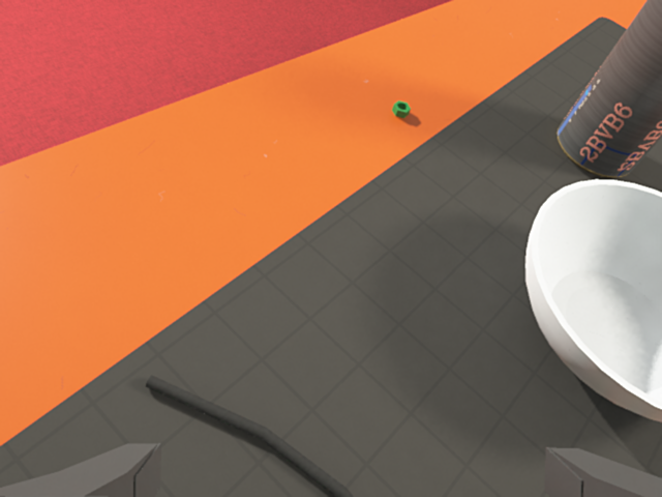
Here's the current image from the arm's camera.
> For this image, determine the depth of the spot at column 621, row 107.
12.5 inches.
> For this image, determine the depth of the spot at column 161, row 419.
8.4 inches.
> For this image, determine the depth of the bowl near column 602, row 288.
11.6 inches.
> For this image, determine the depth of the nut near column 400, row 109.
13.7 inches.
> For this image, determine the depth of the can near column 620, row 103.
12.5 inches.
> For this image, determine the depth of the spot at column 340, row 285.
10.5 inches.
